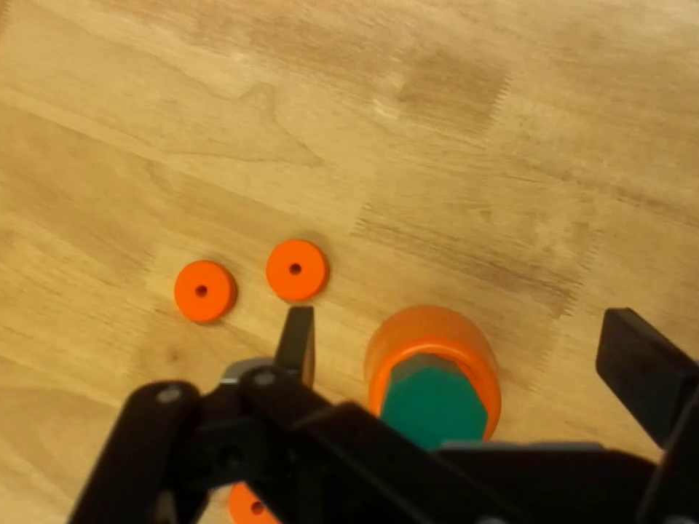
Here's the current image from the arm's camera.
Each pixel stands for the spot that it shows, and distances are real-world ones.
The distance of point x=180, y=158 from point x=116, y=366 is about fourteen centimetres.
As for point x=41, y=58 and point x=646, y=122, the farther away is point x=41, y=58.
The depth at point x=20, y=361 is thirty-five centimetres.
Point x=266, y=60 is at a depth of thirty-three centimetres.
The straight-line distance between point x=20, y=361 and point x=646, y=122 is forty-one centimetres.
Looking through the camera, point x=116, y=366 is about thirty-four centimetres away.
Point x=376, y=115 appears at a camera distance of thirty-two centimetres.
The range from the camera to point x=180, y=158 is thirty-four centimetres.
